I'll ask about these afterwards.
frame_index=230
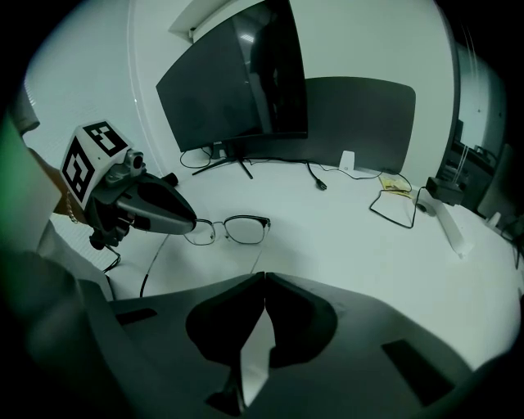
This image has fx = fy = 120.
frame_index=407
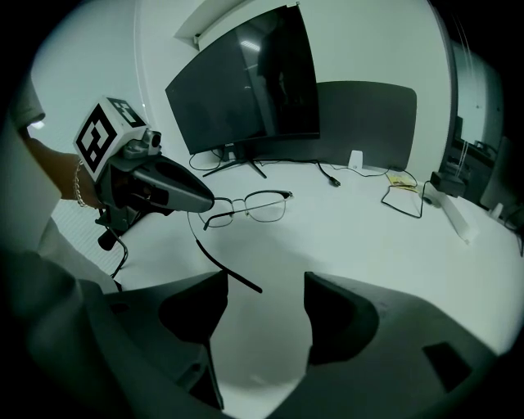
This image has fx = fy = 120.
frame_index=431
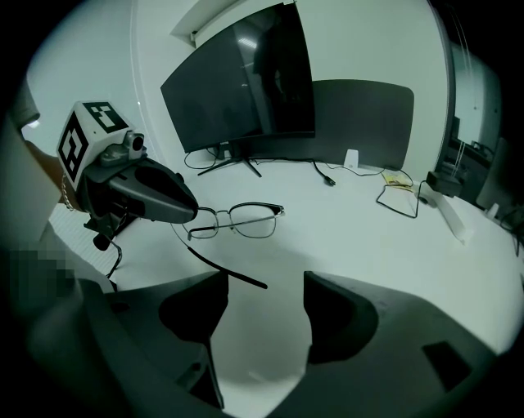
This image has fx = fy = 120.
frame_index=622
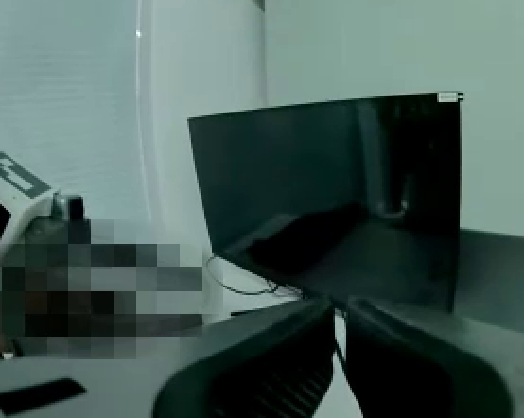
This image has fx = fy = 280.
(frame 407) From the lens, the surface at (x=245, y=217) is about 240 millimetres away.
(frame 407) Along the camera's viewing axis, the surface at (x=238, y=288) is 134 millimetres out.
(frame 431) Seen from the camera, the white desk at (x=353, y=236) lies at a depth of 159 millimetres.
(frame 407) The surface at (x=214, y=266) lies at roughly 164 millimetres from the camera.
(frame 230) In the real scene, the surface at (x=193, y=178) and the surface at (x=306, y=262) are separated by 525 millimetres, point to point.
